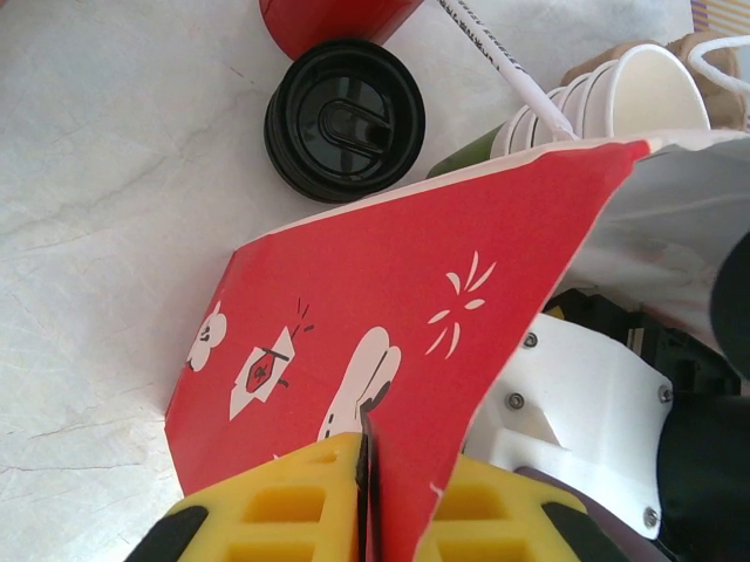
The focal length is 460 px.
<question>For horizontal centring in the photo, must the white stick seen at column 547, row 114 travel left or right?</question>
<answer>left</answer>
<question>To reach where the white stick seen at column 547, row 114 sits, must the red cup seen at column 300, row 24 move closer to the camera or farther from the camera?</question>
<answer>closer</answer>
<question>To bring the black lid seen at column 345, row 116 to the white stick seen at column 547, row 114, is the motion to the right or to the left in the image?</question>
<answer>right</answer>
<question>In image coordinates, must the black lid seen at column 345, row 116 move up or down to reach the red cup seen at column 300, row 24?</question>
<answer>up</answer>
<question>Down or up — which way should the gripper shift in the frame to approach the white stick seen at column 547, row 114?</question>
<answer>up</answer>
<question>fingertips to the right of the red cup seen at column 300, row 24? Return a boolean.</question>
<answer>true</answer>
